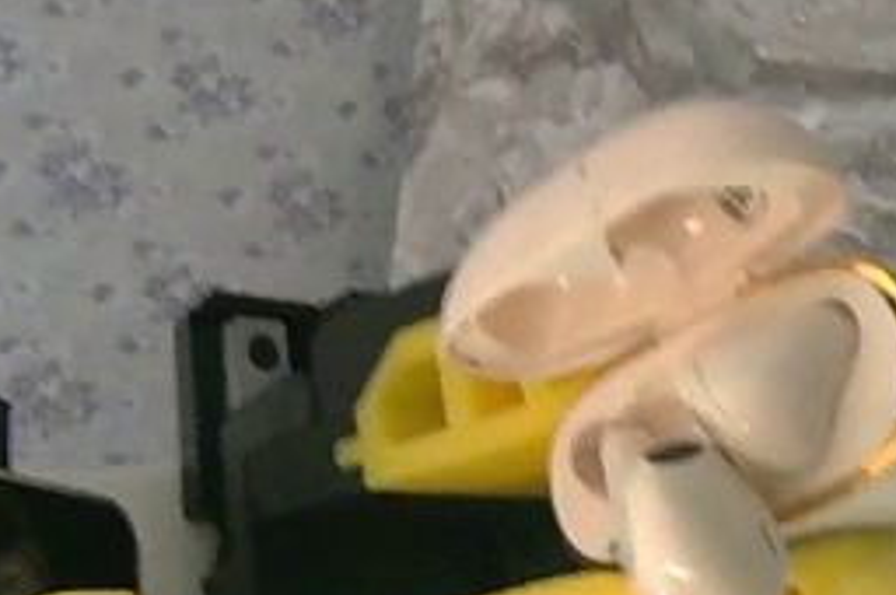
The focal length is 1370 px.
Question: How wide does the tiny pale whitish earbud at pixel (768, 376) measure, in centimetres? Tell me briefly.
Answer: 1.7 centimeters, roughly.

Question: How far is the tiny pale whitish earbud at pixel (768, 376) from the charging case at pixel (684, 232), in centimetres? Answer in a sentence.
Answer: My estimate is 2.3 centimeters.

Question: Need depth of the tiny pale whitish earbud at pixel (768, 376) from the camera. Answer in centimetres. Answer in a sentence.
Answer: It's 12.6 centimeters away.

